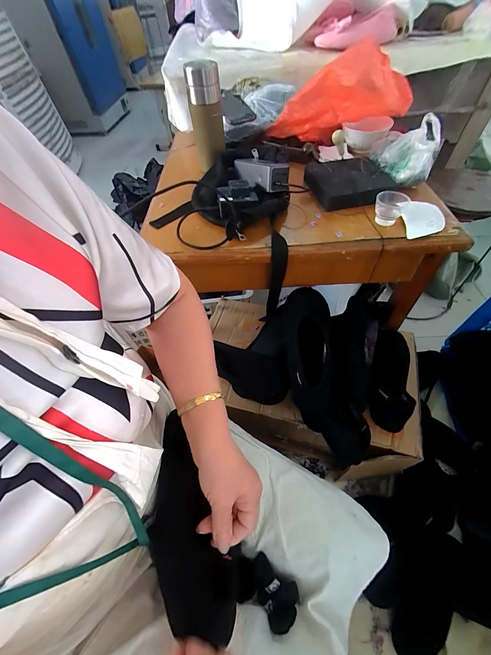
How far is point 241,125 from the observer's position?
0.711 meters

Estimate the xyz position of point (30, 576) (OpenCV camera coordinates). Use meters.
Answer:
(-0.145, 0.169, 0.180)

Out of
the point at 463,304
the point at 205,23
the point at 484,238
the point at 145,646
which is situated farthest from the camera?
the point at 484,238

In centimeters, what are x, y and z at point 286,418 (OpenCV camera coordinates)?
(9.5, 20.9, 60.2)

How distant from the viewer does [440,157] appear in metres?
0.967

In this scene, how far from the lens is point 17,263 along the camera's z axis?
158 millimetres

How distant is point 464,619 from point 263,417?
61.5 cm

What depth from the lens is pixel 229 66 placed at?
0.779 meters

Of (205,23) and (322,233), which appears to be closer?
(322,233)

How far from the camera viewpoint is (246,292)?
836 mm

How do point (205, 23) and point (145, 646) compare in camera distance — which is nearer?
point (145, 646)

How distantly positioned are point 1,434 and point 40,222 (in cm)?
12.6

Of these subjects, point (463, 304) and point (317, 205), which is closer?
point (317, 205)

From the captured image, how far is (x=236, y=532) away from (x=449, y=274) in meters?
1.253

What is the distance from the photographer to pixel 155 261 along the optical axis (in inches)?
11.78

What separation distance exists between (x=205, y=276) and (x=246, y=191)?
0.184 metres

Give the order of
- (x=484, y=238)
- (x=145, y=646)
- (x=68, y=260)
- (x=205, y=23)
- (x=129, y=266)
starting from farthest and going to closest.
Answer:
(x=484, y=238) → (x=205, y=23) → (x=145, y=646) → (x=129, y=266) → (x=68, y=260)

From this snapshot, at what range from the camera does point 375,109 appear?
619 mm

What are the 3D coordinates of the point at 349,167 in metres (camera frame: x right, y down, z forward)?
(0.228, -0.351, 0.579)

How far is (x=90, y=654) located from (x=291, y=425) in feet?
1.430

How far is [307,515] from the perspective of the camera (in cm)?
34.6

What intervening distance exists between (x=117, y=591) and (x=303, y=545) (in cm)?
22.5

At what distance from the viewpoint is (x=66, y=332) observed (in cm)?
18.1
